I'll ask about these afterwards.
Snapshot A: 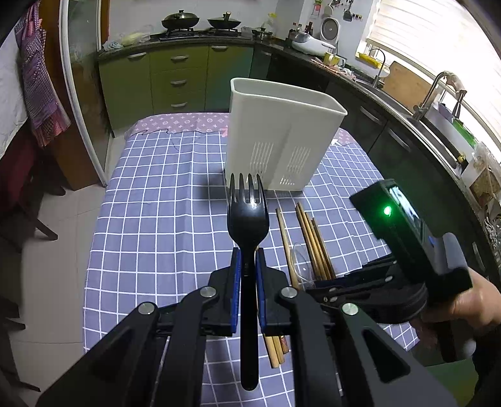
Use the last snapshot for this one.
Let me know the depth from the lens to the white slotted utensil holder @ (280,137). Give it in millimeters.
Roughly 233 millimetres from the viewpoint.
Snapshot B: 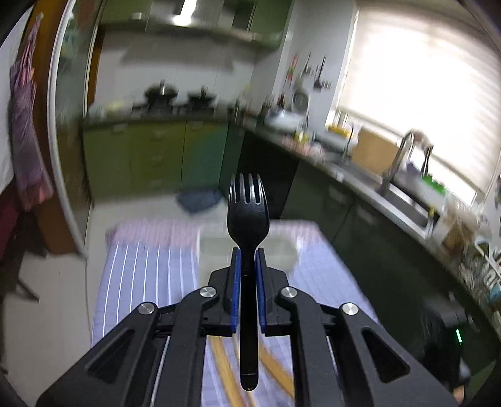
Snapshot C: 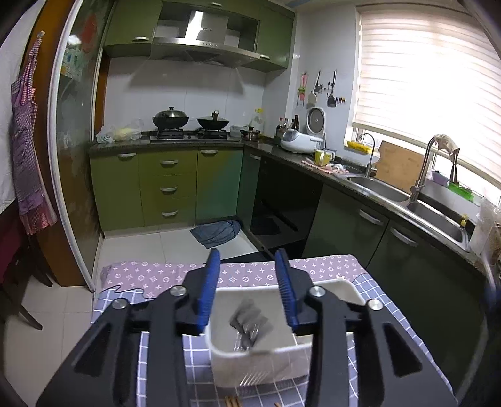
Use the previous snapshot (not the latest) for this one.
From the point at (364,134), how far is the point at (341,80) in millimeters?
Just about 529 millimetres.
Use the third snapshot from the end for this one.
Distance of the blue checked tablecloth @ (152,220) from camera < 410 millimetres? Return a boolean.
true
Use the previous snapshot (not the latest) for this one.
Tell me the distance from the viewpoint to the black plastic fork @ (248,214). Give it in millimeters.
130 millimetres, roughly.
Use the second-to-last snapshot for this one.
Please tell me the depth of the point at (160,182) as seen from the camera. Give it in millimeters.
Roughly 1658 millimetres.
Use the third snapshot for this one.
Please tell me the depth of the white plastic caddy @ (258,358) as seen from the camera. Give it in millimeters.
Roughly 108 millimetres from the viewpoint.
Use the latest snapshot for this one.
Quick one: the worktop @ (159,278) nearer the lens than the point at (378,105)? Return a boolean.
true
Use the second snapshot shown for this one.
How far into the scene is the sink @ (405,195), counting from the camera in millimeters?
996 millimetres from the camera.
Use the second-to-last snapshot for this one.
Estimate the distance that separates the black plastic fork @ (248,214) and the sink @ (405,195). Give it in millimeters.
I get 1341 millimetres.
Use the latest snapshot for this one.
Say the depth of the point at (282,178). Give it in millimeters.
Somewhere near 1254 millimetres.
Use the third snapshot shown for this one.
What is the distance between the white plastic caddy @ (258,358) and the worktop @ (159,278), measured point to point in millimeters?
My estimate is 292 millimetres.
